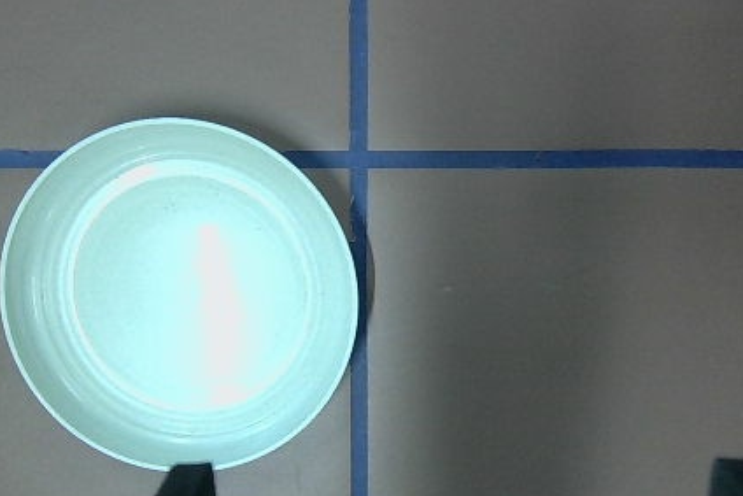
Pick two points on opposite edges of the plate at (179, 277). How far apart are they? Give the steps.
Real span ≈ 19.7 cm
Edge pixels: (0, 293), (356, 293)
Span in pixels = 356 - 0 = 356 px
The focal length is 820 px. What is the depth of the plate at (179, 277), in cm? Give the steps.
Distance from the camera = focal length × real span / span in pixels = 820 × 19.7 / 356 = 45.4 cm
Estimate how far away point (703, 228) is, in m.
0.460
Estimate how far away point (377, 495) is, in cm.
49.4
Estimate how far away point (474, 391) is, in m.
0.480
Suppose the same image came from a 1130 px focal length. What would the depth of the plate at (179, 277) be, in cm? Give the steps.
Distance from the camera = focal length × real span / span in pixels = 1130 × 19.7 / 356 = 62.5 cm
